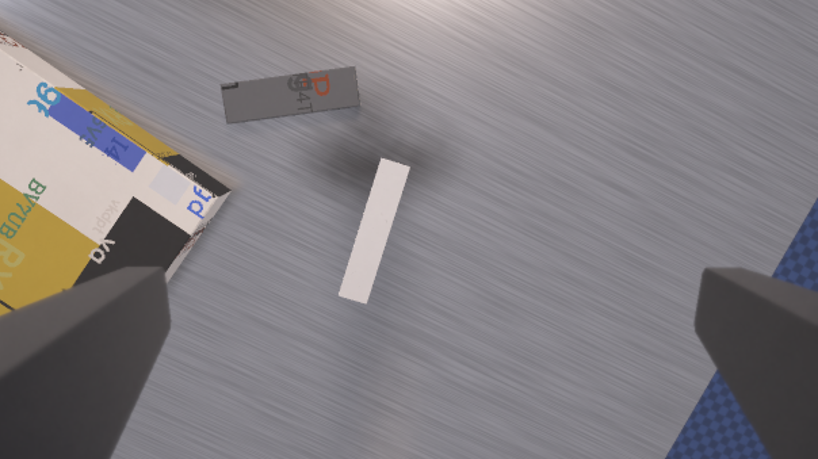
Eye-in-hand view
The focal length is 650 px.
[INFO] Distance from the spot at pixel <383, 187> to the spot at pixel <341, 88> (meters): 0.062
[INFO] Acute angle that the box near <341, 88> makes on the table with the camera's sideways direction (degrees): 7
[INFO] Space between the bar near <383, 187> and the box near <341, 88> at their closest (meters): 0.032
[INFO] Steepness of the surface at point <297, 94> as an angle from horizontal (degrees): 0
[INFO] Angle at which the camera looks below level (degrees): 79
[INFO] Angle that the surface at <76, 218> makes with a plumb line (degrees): 90
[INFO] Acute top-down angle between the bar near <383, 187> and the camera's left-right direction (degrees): 72
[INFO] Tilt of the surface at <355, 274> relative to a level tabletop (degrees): 0
